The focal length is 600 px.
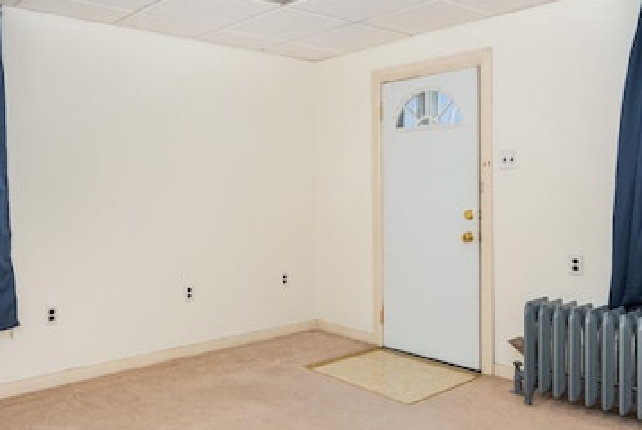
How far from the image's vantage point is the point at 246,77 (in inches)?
201

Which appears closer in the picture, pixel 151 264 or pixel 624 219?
pixel 624 219

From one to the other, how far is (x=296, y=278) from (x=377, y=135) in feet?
4.97

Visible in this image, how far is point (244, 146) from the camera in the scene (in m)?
5.11

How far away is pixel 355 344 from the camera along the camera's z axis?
5.22 meters

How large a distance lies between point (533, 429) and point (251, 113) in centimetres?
316

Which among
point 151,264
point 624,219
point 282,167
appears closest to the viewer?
point 624,219

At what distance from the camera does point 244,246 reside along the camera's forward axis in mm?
5155

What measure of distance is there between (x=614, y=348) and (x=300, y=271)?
2.75m

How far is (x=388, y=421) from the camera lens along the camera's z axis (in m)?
3.58

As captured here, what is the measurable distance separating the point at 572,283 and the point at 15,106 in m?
3.82

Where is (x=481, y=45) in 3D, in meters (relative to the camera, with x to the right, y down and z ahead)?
(1.14, -1.23, 4.45)

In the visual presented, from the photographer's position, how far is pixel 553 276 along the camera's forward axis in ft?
13.8

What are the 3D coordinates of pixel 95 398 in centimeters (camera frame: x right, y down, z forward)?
(-145, 118, 377)

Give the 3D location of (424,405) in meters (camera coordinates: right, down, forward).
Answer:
(0.62, 1.17, 3.86)

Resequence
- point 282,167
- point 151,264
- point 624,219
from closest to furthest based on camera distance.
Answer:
point 624,219 → point 151,264 → point 282,167

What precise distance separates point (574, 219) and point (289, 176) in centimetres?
241

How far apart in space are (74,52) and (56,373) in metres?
2.23

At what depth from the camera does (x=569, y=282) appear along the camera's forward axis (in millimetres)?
4135

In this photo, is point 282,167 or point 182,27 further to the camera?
point 282,167

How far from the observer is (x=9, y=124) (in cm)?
370

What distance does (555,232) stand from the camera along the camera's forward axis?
4.18 m

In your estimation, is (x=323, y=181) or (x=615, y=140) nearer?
(x=615, y=140)
